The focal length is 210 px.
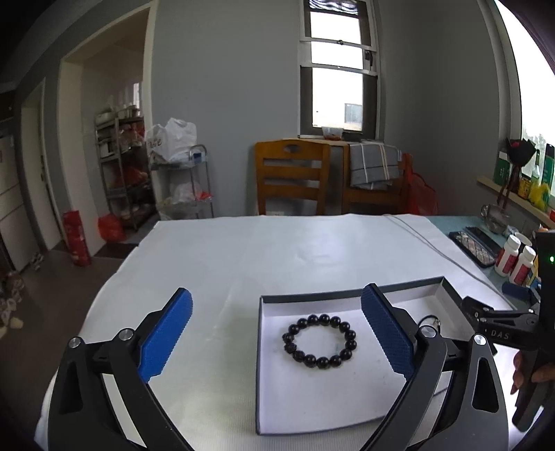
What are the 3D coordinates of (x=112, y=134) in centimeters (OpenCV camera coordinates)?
(-171.4, -98.1, 155.5)

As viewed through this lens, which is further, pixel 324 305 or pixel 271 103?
pixel 271 103

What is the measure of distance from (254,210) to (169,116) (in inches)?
32.14

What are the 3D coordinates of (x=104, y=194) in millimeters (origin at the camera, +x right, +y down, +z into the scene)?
(-1939, -393, 1798)

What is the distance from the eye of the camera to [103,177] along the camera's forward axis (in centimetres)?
171.9

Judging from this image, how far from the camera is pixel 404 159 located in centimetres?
99.7

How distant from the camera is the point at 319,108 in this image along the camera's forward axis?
1153 millimetres

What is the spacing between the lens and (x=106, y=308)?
25.5cm

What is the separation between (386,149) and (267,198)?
749 mm

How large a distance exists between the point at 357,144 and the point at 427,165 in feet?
1.619

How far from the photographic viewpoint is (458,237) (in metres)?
0.424

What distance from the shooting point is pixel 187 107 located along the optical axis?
101.9 centimetres

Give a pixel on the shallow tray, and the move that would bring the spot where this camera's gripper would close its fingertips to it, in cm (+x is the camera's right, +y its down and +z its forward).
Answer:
(277, 299), offset (0.0, 5.3, 12.8)

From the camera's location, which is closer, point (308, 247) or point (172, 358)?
point (172, 358)

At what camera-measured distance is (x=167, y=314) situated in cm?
8.0

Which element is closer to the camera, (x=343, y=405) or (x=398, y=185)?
(x=343, y=405)

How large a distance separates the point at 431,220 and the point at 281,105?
3.140 feet

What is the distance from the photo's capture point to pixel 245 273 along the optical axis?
359 mm
